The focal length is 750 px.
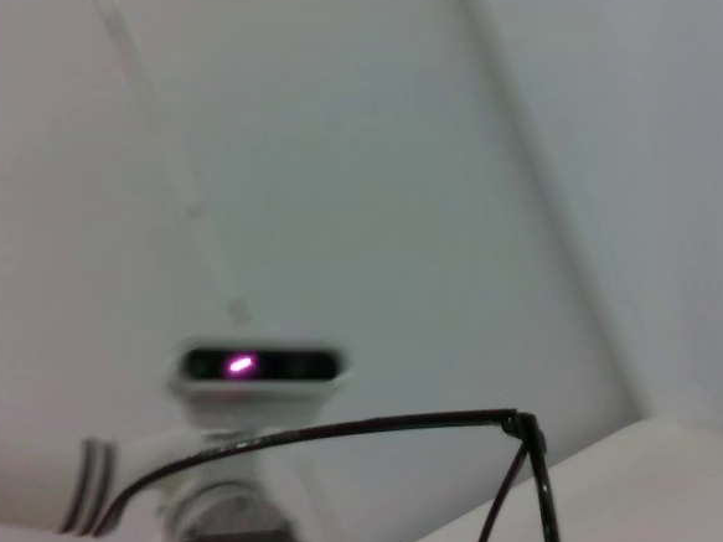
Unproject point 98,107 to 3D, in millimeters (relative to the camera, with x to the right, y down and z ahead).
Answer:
(-254, -158, 733)

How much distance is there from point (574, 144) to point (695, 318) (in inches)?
8.55

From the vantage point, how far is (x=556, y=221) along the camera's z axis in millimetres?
882

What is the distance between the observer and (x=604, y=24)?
68.2 cm

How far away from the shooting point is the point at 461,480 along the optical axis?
0.836 meters

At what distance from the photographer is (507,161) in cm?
86.2

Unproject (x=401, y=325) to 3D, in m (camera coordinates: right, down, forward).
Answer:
(0.044, 0.060, 0.822)

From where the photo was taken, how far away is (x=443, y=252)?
32.99 inches

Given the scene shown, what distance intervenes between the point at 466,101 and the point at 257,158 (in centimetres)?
24.8

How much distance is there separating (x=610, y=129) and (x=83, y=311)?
54.2 cm

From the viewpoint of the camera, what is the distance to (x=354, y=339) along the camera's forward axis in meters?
0.806

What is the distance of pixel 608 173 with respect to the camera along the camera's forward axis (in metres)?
0.772

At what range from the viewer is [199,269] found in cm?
76.1

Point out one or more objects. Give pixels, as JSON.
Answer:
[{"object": "glasses", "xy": [373, 429]}]

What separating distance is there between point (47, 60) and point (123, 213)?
15.9 centimetres
